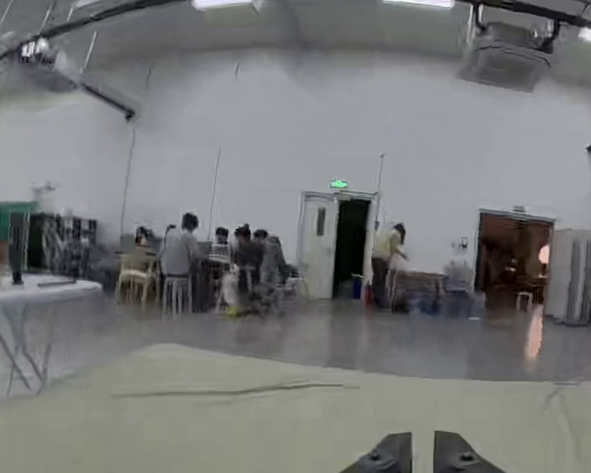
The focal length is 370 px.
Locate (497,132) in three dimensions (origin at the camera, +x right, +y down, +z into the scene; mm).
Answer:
(3997, -2257, 6689)

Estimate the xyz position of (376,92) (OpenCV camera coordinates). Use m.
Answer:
(1.537, -3.046, 7.365)

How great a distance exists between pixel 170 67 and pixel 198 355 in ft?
29.704

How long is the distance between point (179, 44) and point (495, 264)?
356.17 inches

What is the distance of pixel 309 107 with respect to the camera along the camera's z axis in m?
7.691

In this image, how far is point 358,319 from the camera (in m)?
5.480

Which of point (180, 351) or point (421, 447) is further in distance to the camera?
point (180, 351)

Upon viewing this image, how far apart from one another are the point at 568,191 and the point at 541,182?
0.653 m

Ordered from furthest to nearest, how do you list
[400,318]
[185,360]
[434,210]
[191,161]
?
[191,161]
[434,210]
[400,318]
[185,360]

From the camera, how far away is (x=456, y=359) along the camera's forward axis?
3.331 metres

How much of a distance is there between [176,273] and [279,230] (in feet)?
9.892

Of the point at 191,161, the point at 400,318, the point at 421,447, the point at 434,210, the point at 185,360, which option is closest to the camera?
the point at 421,447

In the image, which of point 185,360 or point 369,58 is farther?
point 369,58

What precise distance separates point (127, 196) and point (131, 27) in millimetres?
3869

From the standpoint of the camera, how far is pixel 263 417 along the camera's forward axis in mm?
916

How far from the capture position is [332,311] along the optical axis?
6.077 meters

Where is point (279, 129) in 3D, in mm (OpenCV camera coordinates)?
(-423, -2243, 7824)

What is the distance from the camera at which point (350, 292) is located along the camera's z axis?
7616 mm

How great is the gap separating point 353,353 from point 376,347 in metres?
0.397

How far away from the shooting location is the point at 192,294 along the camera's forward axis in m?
5.259

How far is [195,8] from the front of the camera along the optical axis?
264.44 inches

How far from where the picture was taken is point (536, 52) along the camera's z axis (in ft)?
10.231

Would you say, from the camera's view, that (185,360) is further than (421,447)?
Yes
